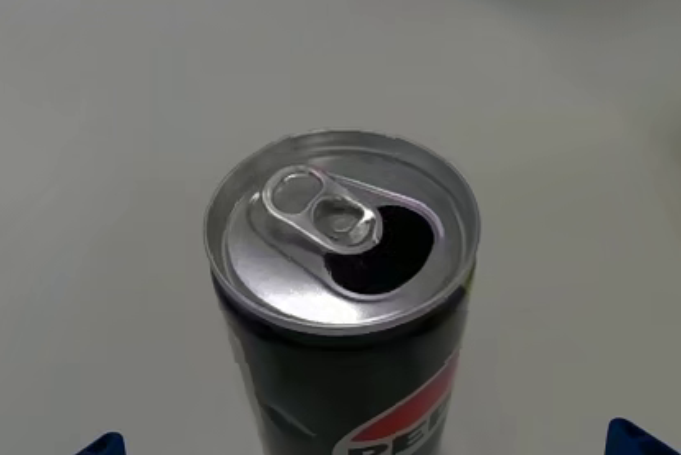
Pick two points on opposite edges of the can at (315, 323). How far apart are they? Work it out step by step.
Actual size ≈ 4.7 cm
Edge pixels: (222, 308), (458, 347)
Size in the image = √((458 − 222)² + (347 − 308)²) = 239 px
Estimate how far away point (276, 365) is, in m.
0.119
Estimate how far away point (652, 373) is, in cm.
21.5
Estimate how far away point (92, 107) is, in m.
0.305
